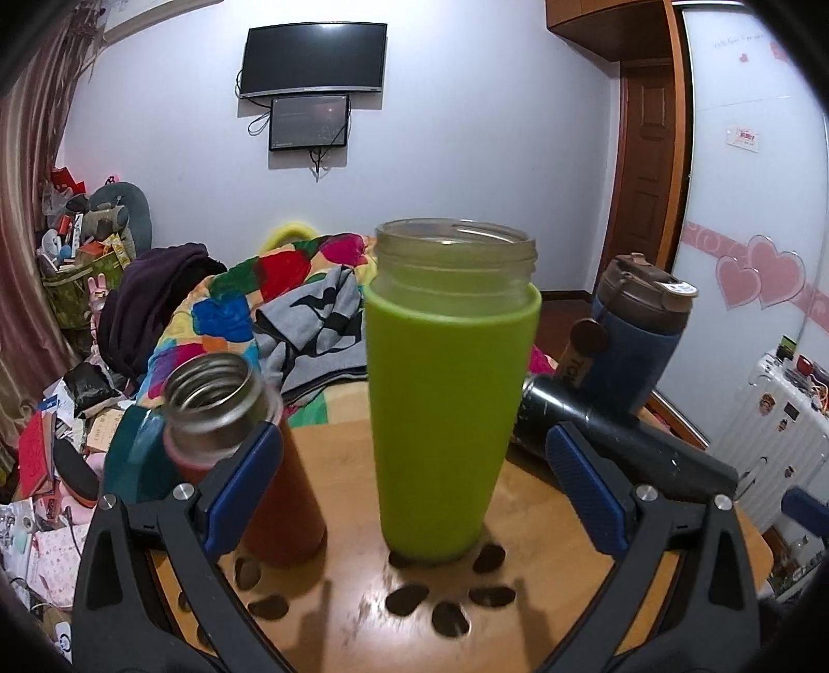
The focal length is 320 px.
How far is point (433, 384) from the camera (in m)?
0.10
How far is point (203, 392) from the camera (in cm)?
11.1
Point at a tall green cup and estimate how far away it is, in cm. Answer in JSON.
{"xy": [445, 393], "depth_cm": 9.6}
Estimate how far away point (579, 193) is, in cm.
195.0
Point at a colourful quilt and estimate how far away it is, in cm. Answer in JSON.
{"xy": [283, 271], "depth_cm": 71.8}
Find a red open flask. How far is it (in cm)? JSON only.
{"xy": [292, 511], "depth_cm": 13.2}
